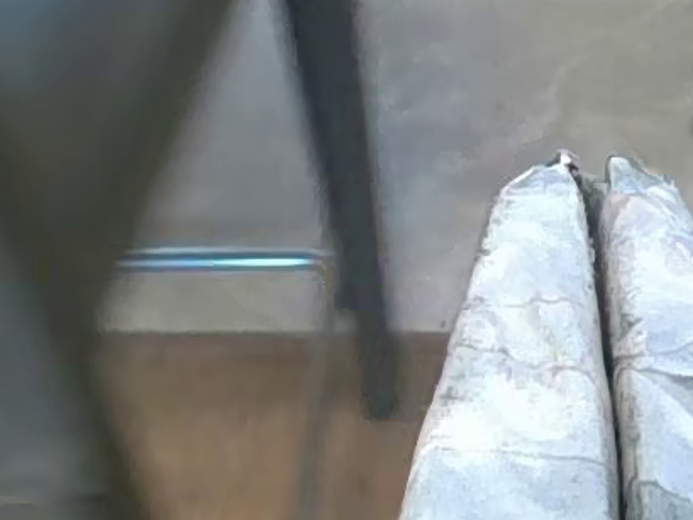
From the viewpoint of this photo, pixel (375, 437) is 883 millimeters away.
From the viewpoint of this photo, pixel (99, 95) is 284 millimeters away.
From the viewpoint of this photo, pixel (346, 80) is 634 millimeters away.
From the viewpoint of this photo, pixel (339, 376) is 934 millimeters away.
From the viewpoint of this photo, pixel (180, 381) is 940 millimeters away.
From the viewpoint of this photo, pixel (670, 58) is 1184 millimeters away.
